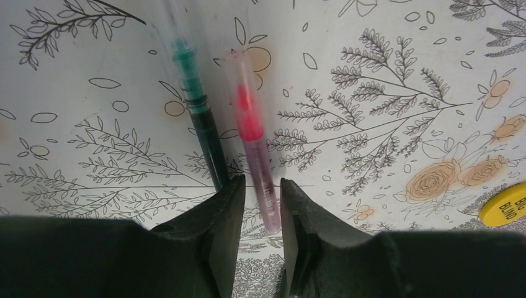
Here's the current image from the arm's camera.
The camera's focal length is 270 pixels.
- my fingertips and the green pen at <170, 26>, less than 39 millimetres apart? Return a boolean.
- False
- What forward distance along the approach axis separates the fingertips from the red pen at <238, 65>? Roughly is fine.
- 2 centimetres.
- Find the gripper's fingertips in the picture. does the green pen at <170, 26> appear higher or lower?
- Higher.
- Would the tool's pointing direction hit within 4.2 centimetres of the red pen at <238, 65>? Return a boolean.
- False
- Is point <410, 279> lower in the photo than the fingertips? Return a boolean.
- True.
